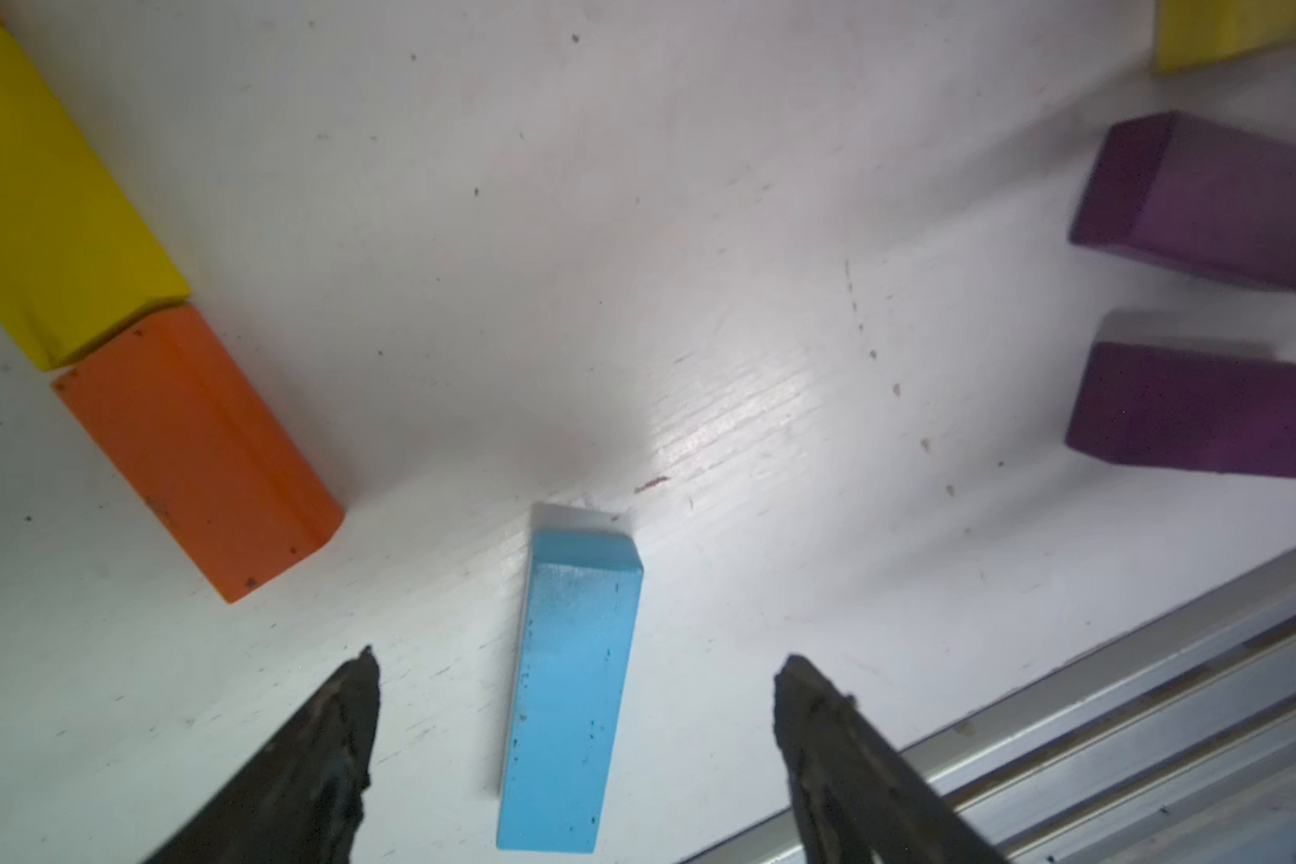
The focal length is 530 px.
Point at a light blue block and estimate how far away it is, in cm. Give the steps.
Pixel: (572, 688)
Edges: (514, 675), (623, 688)
Size in pixels = √((623 - 514)² + (688 - 675)²) = 110 px
Physical size ≈ 2.9 cm
Depth = focal length × physical size / size in pixels = 530 × 2.9 / 110 = 14.0 cm
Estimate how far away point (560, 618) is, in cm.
13.6
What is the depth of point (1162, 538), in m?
0.16
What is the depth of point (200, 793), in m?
0.16
